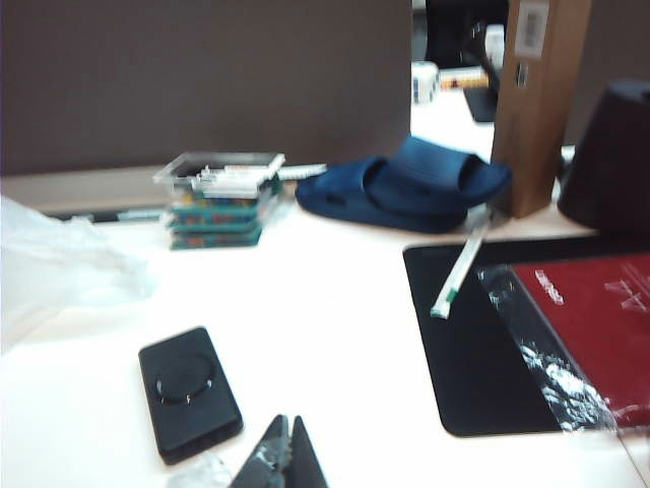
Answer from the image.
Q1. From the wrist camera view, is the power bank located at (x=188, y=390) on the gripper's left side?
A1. yep

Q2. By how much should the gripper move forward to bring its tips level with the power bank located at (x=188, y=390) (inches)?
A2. 8.7 in

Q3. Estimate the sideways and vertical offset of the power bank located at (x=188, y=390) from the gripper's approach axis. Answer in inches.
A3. left 4.9 in, down 9.8 in

